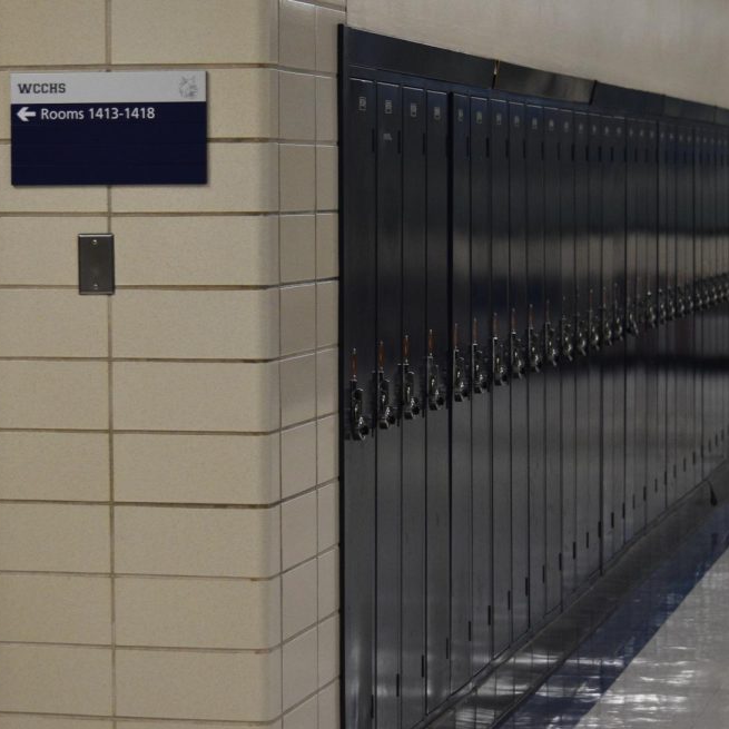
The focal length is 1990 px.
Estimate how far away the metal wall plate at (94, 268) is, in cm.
396.3
